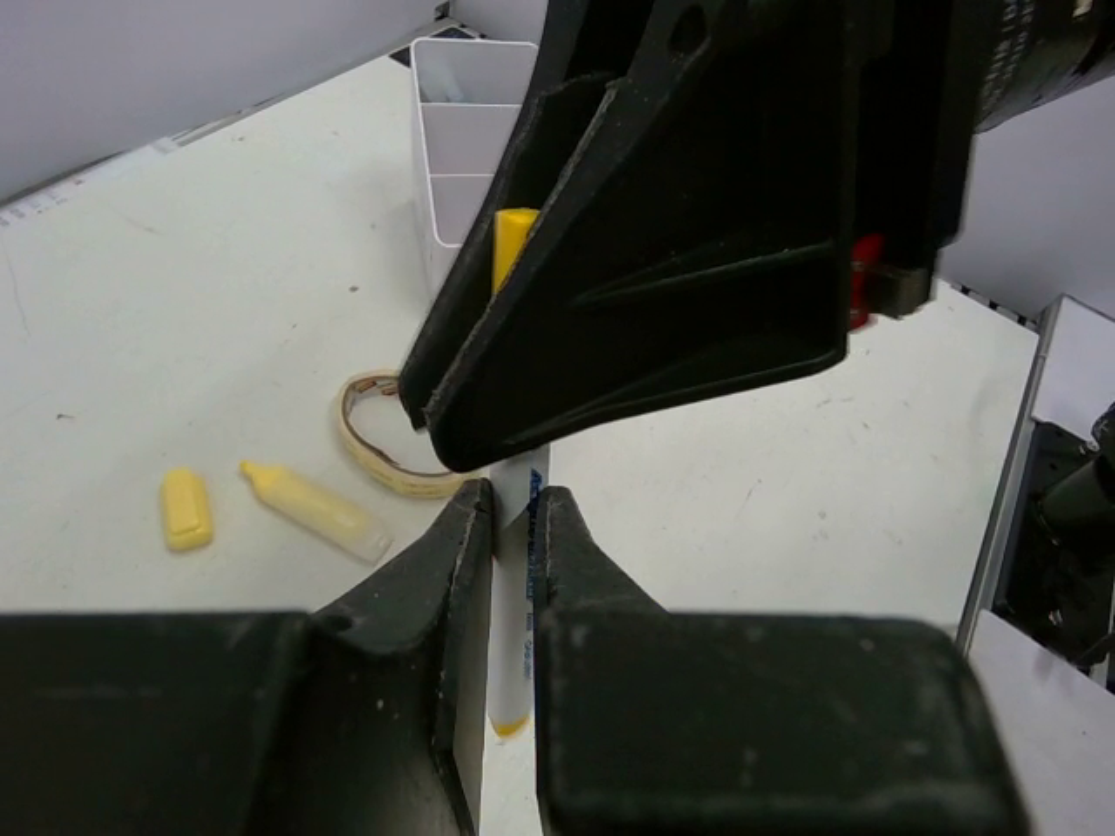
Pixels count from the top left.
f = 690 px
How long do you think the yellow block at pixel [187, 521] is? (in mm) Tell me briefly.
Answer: Best guess, 47 mm.
